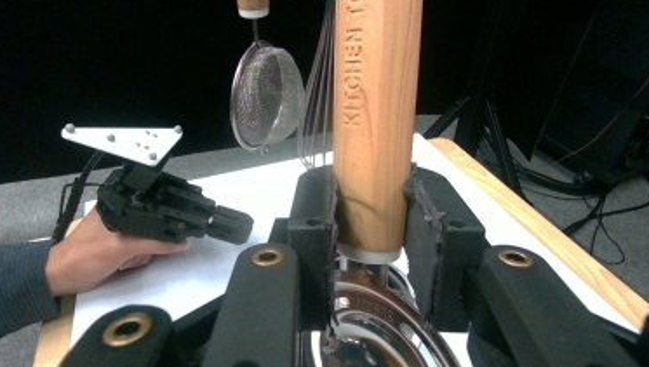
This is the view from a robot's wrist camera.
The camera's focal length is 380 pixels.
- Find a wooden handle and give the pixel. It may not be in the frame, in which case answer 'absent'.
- (376,113)
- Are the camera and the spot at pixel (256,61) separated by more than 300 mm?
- no
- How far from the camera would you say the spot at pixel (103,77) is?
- 1087 mm or so.
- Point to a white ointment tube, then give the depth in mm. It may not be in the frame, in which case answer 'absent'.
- absent
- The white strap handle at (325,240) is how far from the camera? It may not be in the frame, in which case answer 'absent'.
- absent
